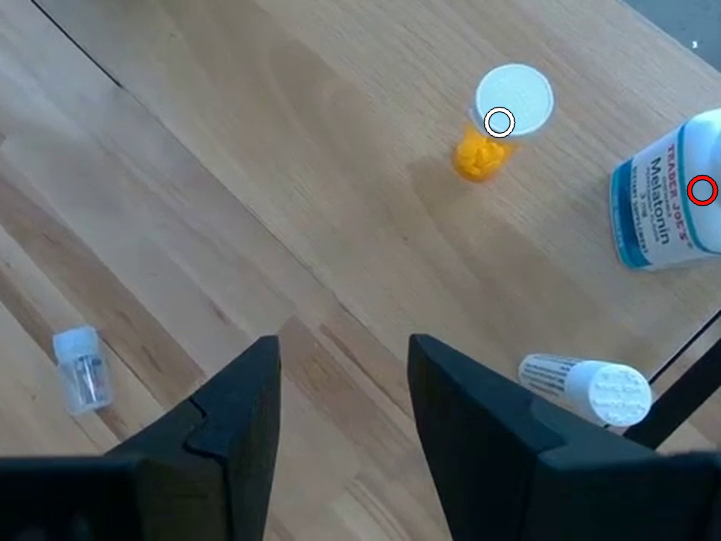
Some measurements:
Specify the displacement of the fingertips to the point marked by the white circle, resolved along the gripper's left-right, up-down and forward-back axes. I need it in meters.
0.057 metres right / 0.045 metres up / 0.081 metres forward
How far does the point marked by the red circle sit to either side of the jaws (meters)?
0.118 metres right
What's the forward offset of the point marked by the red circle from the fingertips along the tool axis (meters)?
0.060 metres
